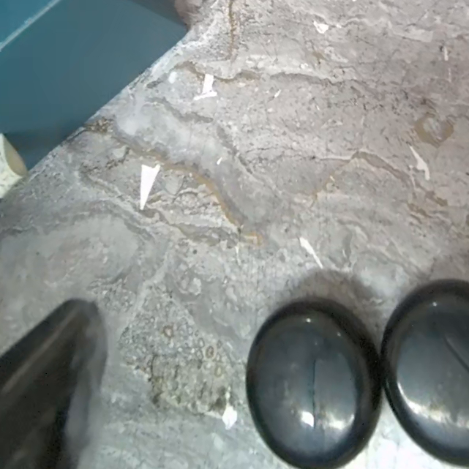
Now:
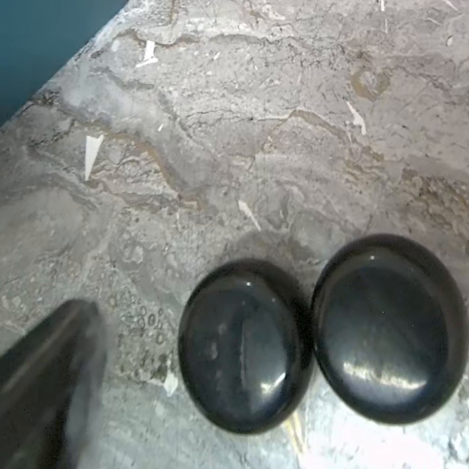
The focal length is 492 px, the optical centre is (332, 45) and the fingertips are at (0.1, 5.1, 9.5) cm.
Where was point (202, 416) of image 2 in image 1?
[267, 452]
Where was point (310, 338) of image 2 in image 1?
[381, 379]
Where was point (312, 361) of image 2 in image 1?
[383, 402]
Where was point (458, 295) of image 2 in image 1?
out of view
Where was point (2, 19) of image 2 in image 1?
[75, 52]
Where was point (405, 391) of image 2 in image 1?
out of view
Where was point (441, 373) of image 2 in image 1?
out of view
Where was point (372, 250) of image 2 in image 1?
[438, 296]
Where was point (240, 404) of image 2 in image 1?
[313, 443]
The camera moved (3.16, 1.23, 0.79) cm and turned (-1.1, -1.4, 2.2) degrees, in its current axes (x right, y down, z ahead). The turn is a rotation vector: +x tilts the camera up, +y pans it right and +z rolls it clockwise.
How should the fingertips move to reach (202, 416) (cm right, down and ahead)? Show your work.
In image 1: (267, 452)
Lens distortion: small
Corrected for the turn = (267, 452) rotated by (1.1, 1.4, -2.2) degrees = (295, 437)
Parallax in x = 295 - 202 = 93 px
Pixels from centre = 295 - 332 = -37 px
Depth = (focal length * move right - pixels from centre * move ahead) / parallax = (492 * 3.16 - (-37) * 0.79) / 93 = (1554.72 - (-29.23)) / 93 = 1583.95 / 93 = 17.0 cm
Right of the camera ≈ -4.5 cm
Down from the camera ≈ 12.0 cm
From the fingertips = (right, down, depth) - fingertips = (-4.5, 12.0, 17.0) - (0.1, 5.1, 9.5) = (-4.6, 6.9, 7.5) cm
Is that point where the fingertips would close? no
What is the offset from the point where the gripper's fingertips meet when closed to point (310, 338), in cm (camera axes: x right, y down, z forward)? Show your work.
In image 1: (381, 379)
Lens distortion: small
Corrected for the turn = (381, 379) rotated by (1.1, 1.4, -2.2) degrees = (405, 364)
Parallax in x = 405 - 310 = 95 px
Pixels from centre = 405 - 332 = 73 px
Depth = (focal length * move right - pixels from centre * move ahead) / parallax = (492 * 3.16 - 73 * 0.79) / 95 = (1554.72 - 57.67) / 95 = 1497.05 / 95 = 15.8 cm
Right of the camera ≈ -0.7 cm
Down from the camera ≈ 8.8 cm
From the fingertips = (right, down, depth) - fingertips = (-0.7, 8.8, 15.8) - (0.1, 5.1, 9.5) = (-0.8, 3.7, 6.3) cm
Is that point where the fingertips would close? no
